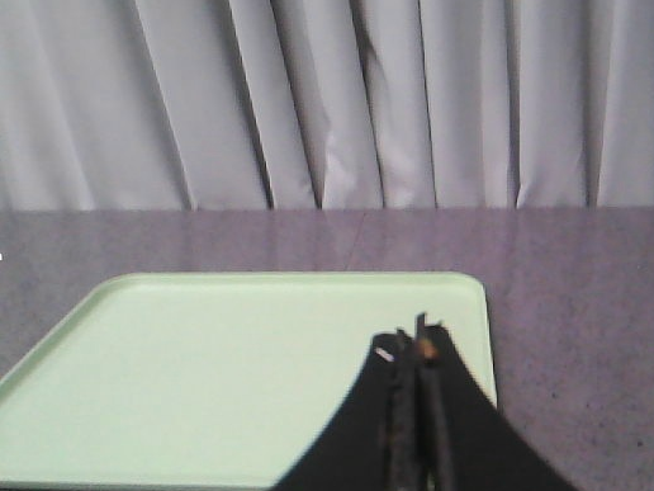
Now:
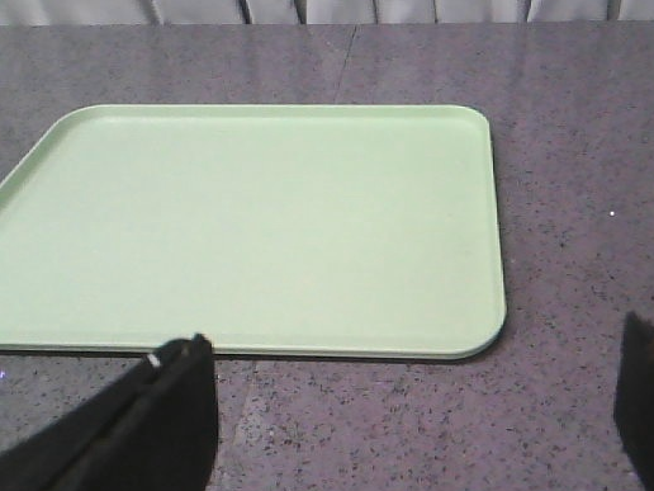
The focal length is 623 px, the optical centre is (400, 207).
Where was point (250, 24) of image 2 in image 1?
[272, 209]
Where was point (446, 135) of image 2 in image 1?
[446, 299]
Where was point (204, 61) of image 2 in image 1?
[231, 239]
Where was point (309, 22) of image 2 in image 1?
[325, 207]
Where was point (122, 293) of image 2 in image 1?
[143, 438]
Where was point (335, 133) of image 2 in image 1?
[345, 298]
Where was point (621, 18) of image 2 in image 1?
[599, 204]
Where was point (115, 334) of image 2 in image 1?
[134, 475]
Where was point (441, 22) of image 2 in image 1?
[441, 207]
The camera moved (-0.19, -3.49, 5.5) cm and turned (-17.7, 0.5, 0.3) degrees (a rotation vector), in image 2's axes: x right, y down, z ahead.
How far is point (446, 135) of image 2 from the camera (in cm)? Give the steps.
Same point in image 1: (446, 299)
Lens distortion: small
Corrected for the turn = (446, 299) rotated by (17.7, -0.5, -0.3) degrees = (441, 105)
Parallax in y = 105 - 135 = -30 px
Pixels from centre = 105 - 207 = -102 px
Depth = (focal length * move down - pixels from centre * move ahead) / parallax = (623 * (-3.49) - (-102) * 5.5) / (-30) = (-2174.27 - (-561)) / (-30) = -1613.27 / (-30) = 53.8 cm
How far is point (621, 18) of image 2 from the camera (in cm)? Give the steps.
Same point in image 1: (599, 204)
Lens distortion: small
Corrected for the turn = (599, 204) rotated by (17.7, -0.5, -0.3) degrees = (603, 4)
Parallax in x = 603 - 621 = -18 px
Pixels from centre = 603 - 400 = 203 px
Depth = (focal length * move right - pixels from centre * move ahead) / parallax = (623 * (-0.19) - 203 * 5.5) / (-18) = (-118.37 - 1116.5) / (-18) = -1234.87 / (-18) = 68.6 cm
